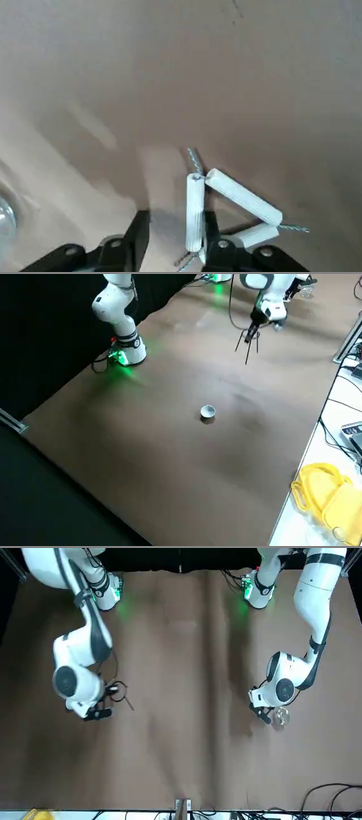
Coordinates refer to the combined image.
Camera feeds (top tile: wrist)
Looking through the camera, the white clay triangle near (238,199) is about 14.7 cm away.
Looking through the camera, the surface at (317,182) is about 15.1 cm away.
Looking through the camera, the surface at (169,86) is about 13.2 cm away.
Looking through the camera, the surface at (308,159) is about 14.5 cm away.
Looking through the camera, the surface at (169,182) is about 15.2 cm away.
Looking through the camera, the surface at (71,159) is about 14.7 cm away.
